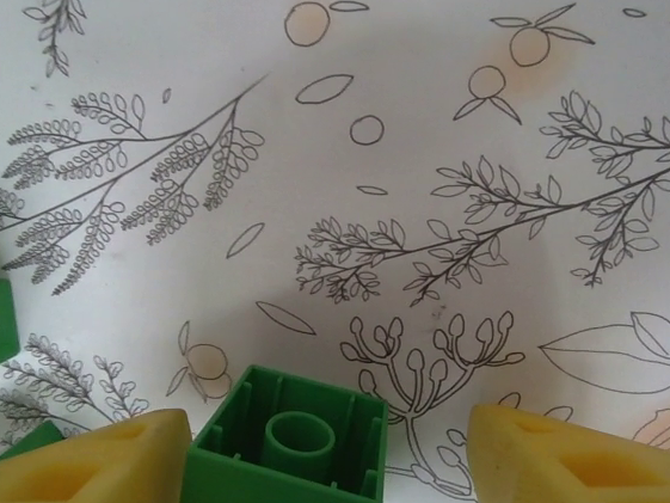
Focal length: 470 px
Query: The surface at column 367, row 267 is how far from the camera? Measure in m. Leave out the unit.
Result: 0.094
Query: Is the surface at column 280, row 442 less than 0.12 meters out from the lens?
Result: Yes
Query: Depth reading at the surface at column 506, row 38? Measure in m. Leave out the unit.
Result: 0.082
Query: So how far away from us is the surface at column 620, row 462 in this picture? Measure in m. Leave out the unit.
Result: 0.071
